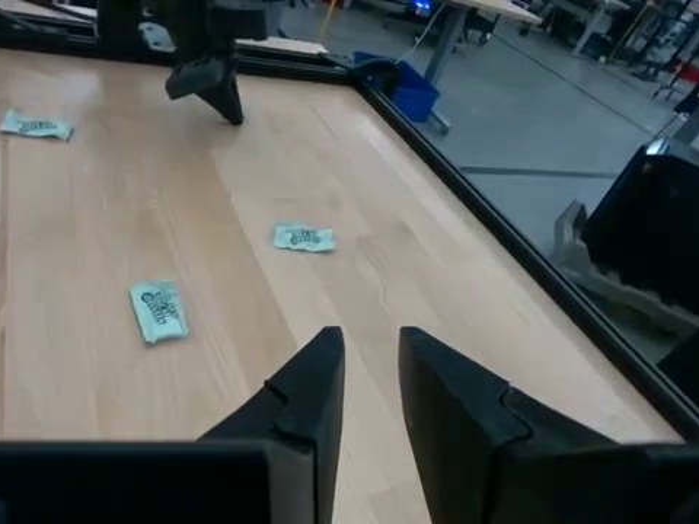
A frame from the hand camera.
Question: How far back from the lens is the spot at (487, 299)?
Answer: 47.9 cm

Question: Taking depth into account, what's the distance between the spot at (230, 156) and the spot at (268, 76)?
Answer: 26.3 cm

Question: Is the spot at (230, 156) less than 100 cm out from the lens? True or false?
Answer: true

